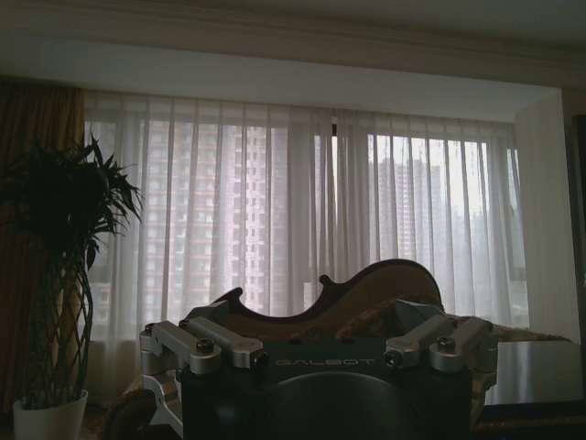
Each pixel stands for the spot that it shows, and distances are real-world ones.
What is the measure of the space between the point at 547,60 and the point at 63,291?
10.809 ft

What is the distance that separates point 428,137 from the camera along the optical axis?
3.169 meters

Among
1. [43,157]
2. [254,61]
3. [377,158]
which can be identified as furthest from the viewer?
[377,158]

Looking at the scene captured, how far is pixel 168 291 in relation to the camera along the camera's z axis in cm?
265.7

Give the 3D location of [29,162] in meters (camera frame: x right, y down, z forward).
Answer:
(-1.327, -0.303, 1.796)

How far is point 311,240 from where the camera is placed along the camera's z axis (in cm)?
288.7

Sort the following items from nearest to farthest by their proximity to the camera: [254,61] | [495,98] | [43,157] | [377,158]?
1. [43,157]
2. [254,61]
3. [495,98]
4. [377,158]

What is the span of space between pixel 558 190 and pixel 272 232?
2.004m

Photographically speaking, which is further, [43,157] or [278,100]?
[278,100]

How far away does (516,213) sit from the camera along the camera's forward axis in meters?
3.247

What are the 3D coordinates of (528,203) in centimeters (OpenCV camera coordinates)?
(172.0, -14.1, 263.1)

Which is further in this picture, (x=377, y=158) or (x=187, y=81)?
(x=377, y=158)

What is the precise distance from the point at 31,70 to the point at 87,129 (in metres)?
0.482

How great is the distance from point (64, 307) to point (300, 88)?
2.006 meters

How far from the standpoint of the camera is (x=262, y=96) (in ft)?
8.645

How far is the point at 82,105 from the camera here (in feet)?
8.510

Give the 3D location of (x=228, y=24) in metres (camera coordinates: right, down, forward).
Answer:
(-0.371, -1.118, 2.019)

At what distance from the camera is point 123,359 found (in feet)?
8.464

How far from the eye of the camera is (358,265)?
9.595 ft

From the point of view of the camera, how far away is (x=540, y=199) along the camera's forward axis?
252.7cm

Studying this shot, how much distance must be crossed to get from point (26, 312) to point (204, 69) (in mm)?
1945

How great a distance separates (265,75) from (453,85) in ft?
4.042

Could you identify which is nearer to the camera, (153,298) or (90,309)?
(90,309)
